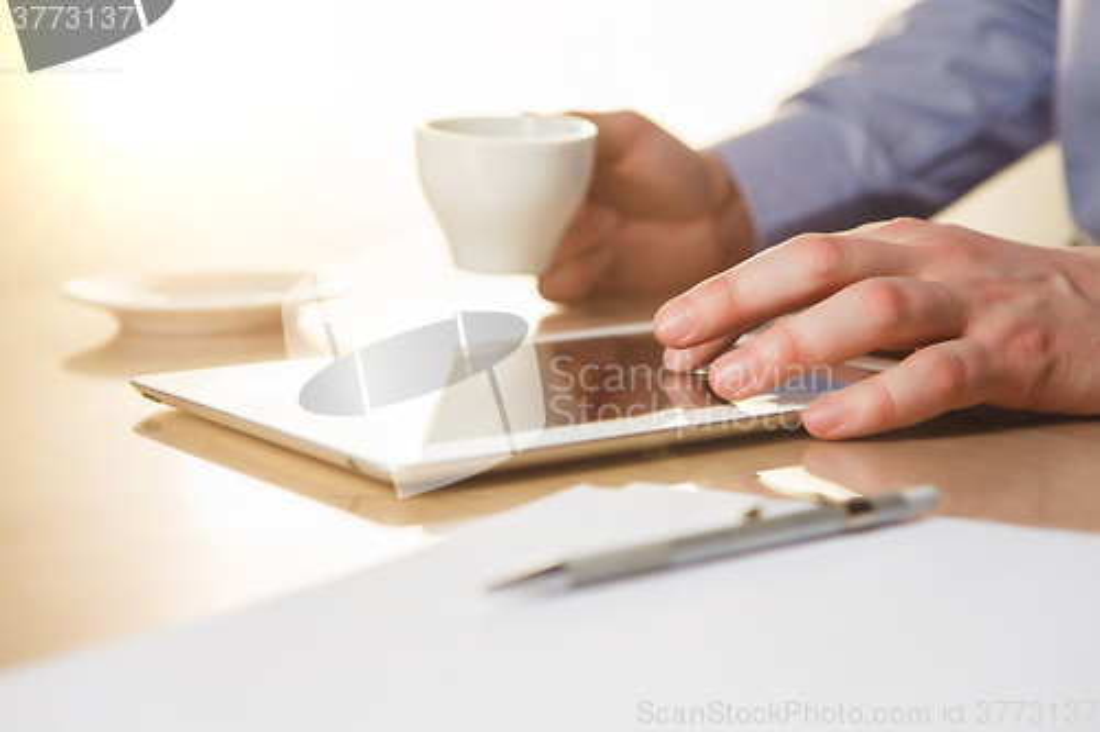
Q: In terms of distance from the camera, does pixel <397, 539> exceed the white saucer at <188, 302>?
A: no
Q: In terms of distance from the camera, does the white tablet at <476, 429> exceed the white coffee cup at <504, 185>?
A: no
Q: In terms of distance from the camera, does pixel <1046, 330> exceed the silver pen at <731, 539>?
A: yes
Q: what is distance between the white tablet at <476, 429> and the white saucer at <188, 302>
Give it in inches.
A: 8.4 in
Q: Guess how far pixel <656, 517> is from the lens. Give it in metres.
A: 0.454 m
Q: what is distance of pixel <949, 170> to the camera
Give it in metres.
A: 0.860 m
